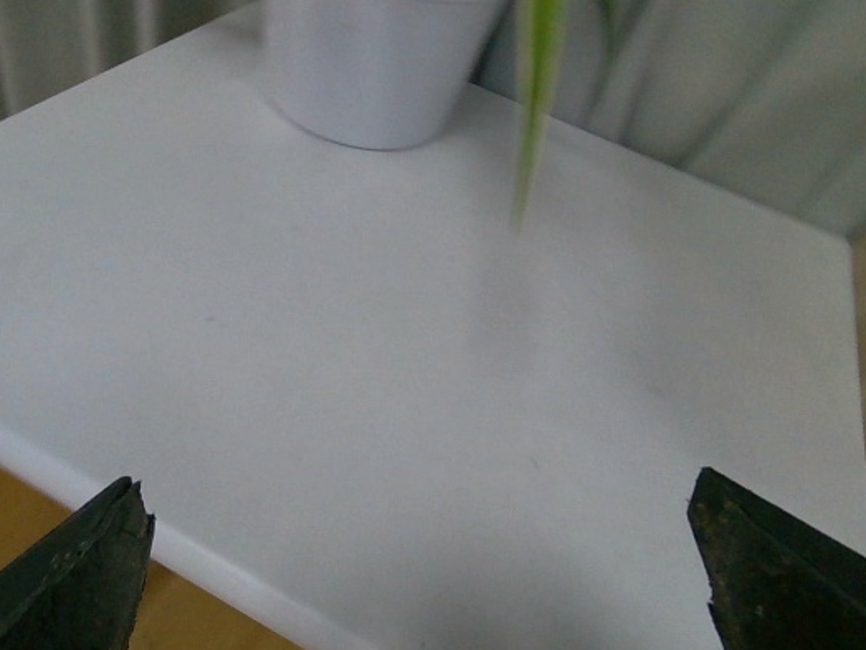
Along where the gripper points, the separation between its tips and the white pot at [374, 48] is 37 cm.
